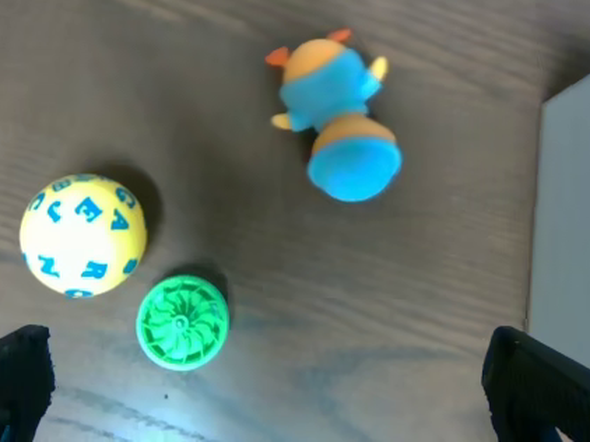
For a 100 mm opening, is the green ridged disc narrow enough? yes
